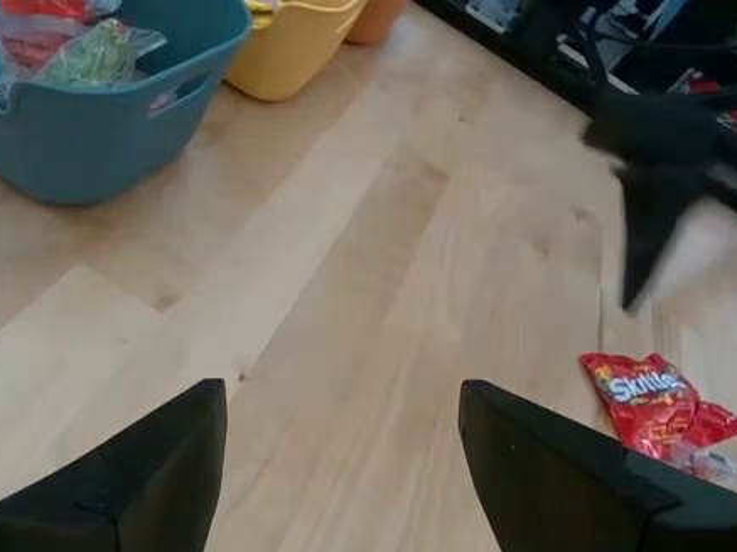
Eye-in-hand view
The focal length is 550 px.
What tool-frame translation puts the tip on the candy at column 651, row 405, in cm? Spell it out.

right by twenty centimetres, down by eleven centimetres, forward by nineteen centimetres

